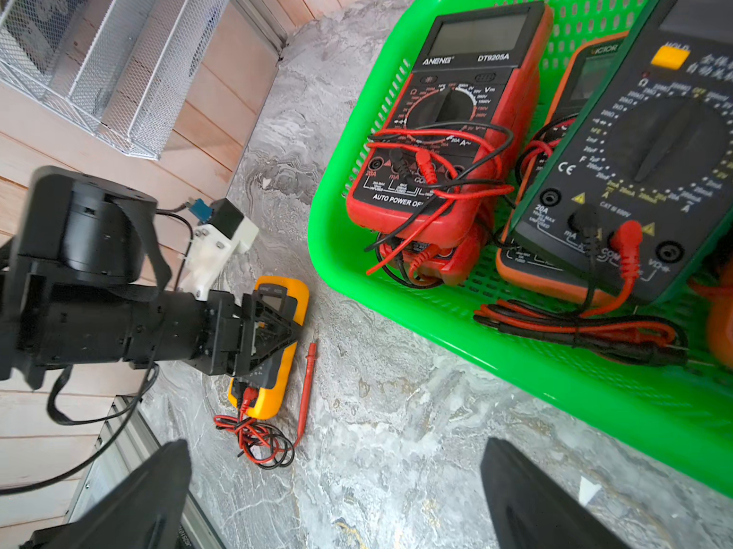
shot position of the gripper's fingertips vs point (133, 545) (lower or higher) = higher
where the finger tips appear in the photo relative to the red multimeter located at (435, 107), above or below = below
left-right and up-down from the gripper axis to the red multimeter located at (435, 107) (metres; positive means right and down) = 0.065, -0.089
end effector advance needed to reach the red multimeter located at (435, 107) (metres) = 0.184
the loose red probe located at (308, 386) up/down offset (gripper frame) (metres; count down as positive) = 0.159
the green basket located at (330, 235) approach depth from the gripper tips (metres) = 0.183
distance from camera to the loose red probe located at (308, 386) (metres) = 0.338
